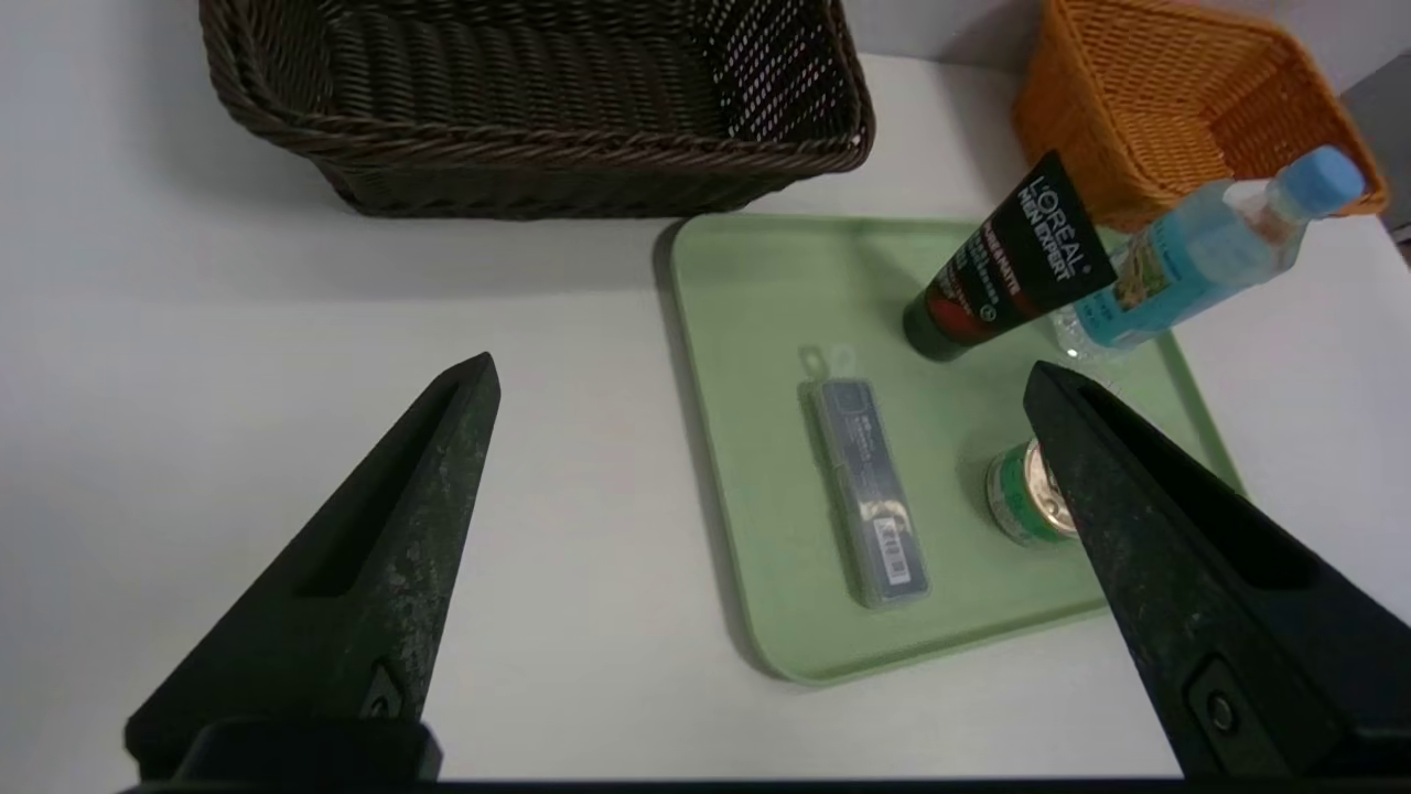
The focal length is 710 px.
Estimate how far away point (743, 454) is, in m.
0.38
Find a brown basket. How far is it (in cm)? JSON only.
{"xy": [492, 108], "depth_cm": 40.7}
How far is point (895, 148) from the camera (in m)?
0.52
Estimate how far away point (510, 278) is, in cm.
38.0
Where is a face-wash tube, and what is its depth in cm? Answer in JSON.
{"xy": [1031, 263], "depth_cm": 37.0}
